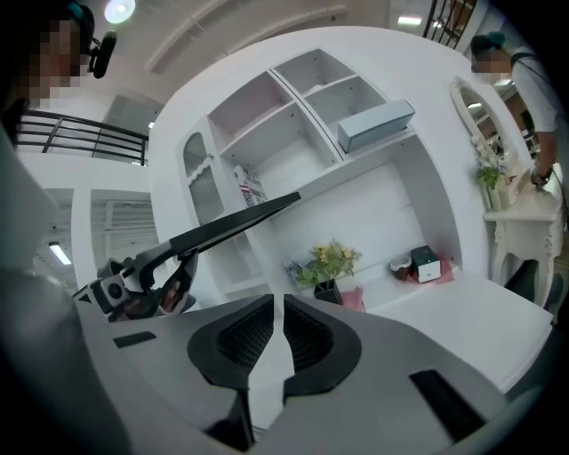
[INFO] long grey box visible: yes
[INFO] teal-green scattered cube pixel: teal-green scattered cube not found
